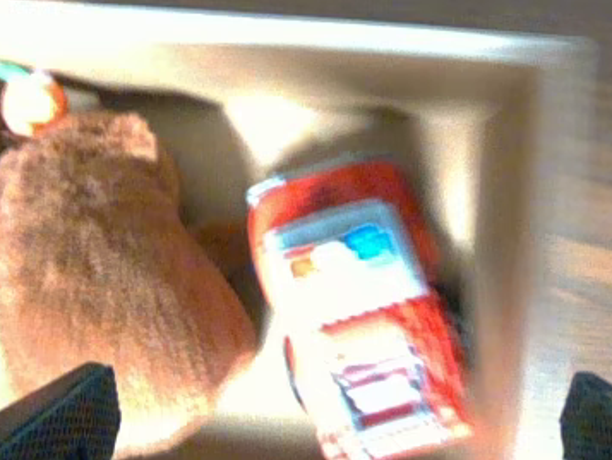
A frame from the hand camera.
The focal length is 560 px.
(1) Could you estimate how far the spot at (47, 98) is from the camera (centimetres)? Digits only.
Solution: 19.0
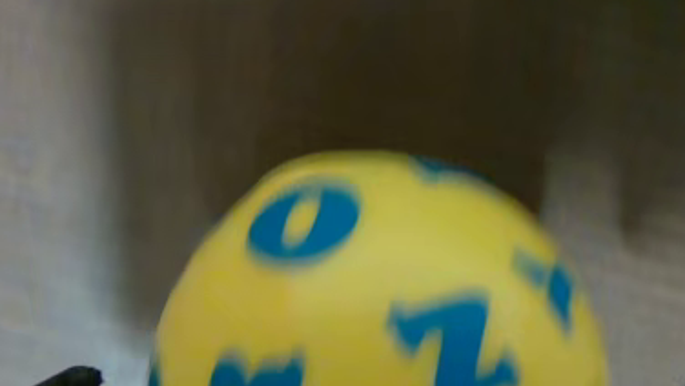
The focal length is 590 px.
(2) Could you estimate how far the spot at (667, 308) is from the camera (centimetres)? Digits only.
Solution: 12.0
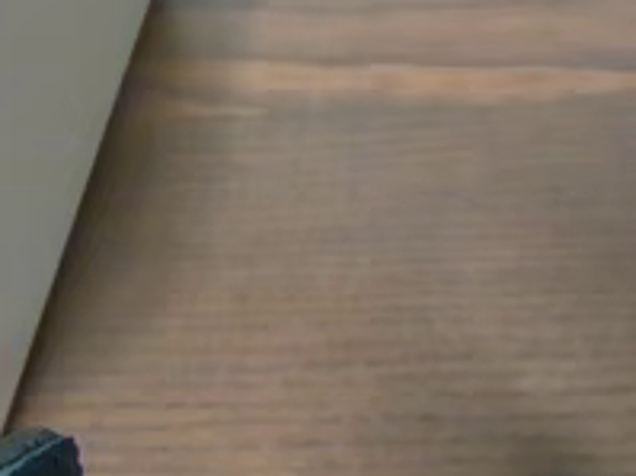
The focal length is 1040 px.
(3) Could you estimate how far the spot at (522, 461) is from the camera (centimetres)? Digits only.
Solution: 23.6
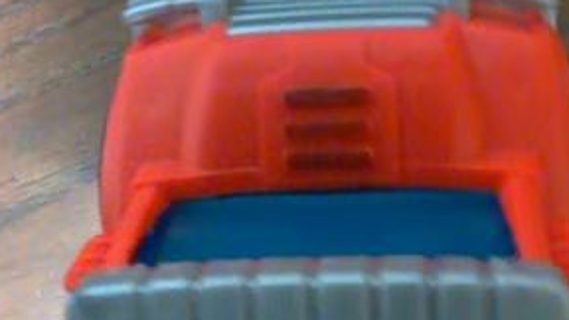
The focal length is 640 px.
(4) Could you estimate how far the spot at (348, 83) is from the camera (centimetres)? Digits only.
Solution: 7.6
